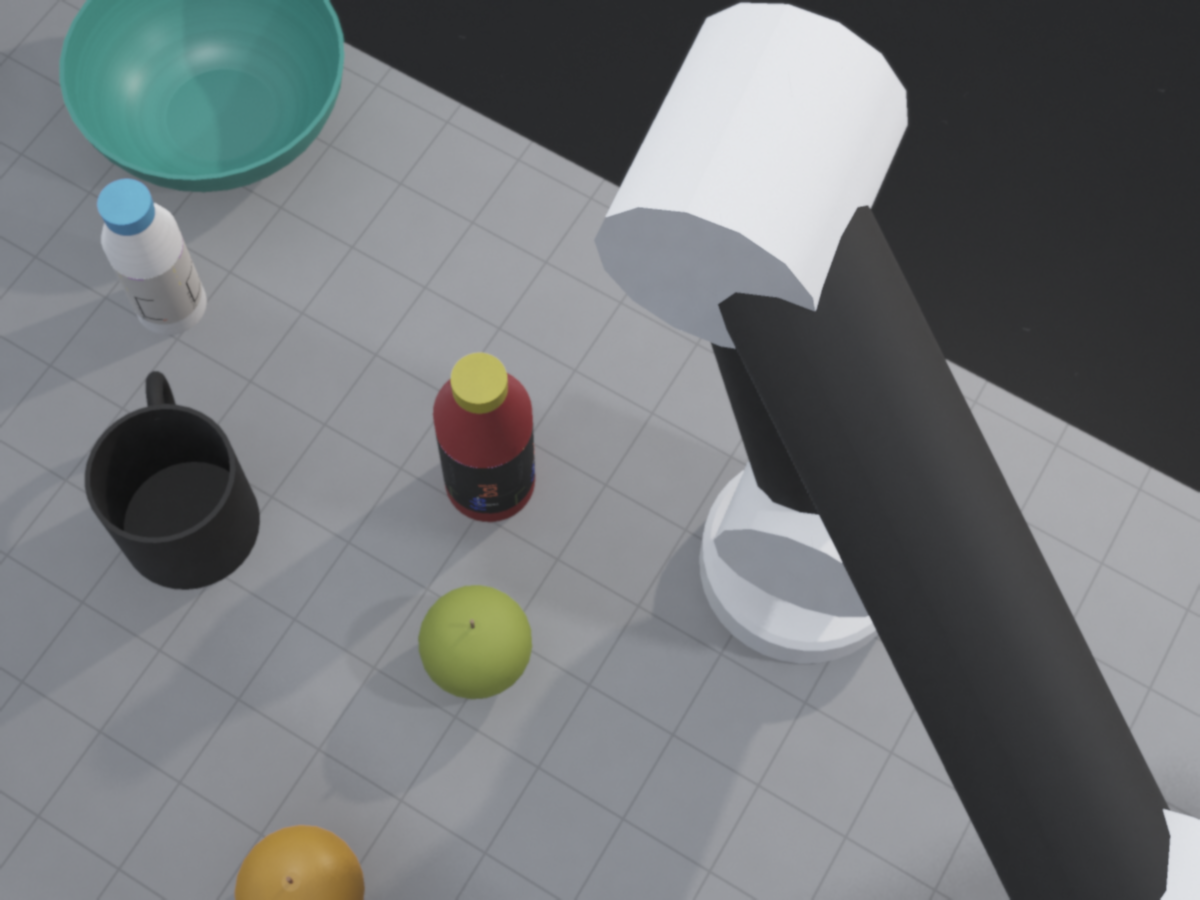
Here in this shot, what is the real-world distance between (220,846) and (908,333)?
52.0 cm

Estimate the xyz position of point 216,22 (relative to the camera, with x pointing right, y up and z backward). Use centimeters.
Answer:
(-25.9, 28.9, -113.5)

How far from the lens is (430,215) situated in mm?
1102

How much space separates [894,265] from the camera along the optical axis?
0.654 m

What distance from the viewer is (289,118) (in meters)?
1.121

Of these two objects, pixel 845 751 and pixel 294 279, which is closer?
pixel 845 751

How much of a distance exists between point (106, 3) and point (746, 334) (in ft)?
2.075

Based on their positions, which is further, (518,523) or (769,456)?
(518,523)

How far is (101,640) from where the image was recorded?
98.6cm

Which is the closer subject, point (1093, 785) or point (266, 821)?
point (1093, 785)

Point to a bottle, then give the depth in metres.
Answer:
(150, 259), 0.982 metres

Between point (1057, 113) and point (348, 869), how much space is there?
5.123ft

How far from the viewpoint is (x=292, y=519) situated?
3.339 ft

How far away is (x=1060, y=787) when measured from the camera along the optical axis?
0.631 m

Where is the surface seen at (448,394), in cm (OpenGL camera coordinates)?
(-8.3, 3.0, -91.9)

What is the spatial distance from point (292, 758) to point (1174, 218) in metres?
1.485

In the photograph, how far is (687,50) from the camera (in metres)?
2.146

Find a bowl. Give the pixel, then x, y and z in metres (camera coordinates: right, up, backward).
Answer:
[202, 85], at (-0.268, 0.246, -1.133)

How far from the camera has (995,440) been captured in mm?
1047
